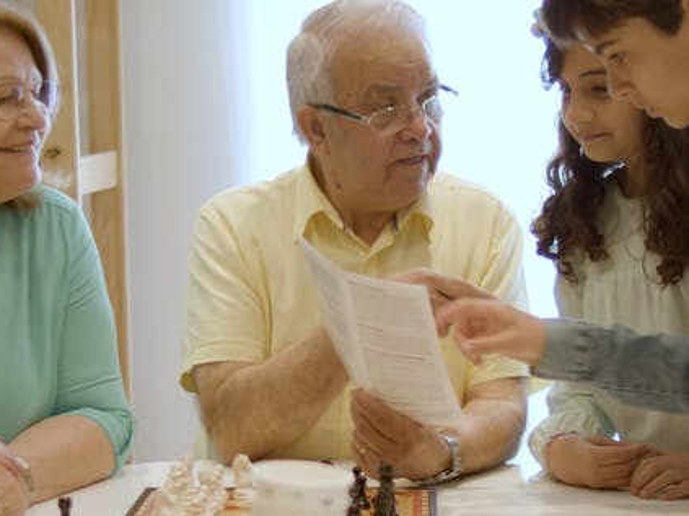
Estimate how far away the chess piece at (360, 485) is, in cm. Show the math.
Edges: (356, 466), (362, 509)
Actual size ≈ 5.5 cm
Size in the image = √((362 − 356)² + (509 − 466)²) = 43 px
Focal length ≈ 1690 px
Depth = focal length × actual size ÷ size in the image = 1690 × 5.5 ÷ 43 = 216.2 cm
